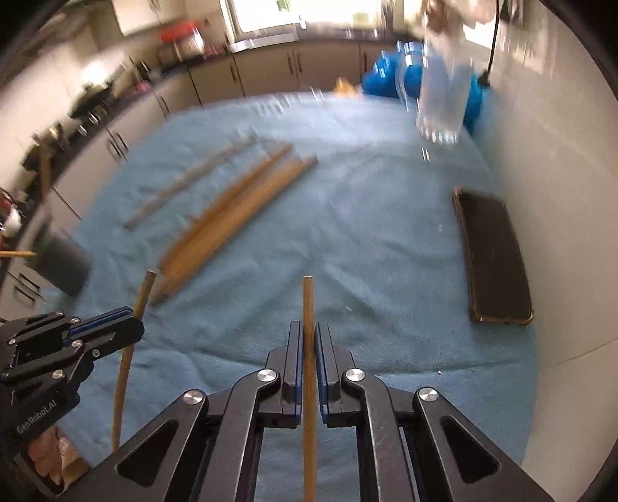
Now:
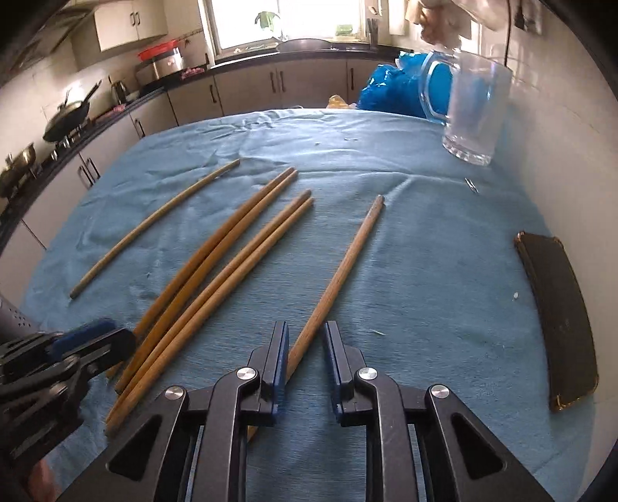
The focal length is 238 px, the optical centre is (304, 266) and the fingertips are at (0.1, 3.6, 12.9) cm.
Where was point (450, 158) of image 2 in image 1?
[417, 136]
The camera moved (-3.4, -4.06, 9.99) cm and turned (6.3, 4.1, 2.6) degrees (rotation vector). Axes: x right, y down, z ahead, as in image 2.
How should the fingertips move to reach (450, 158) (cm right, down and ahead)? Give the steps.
Same point in image 1: (417, 136)
Lens distortion: too large to triangulate
Depth by eye: about 23.1 cm
Right of the camera: about 18.0 cm
Down from the camera: about -13.4 cm
Offset = (right, down, depth) - fingertips = (18.0, -13.4, 23.1) - (0.1, 3.6, 12.9) = (17.9, -17.0, 10.2) cm
Between the fingers? no
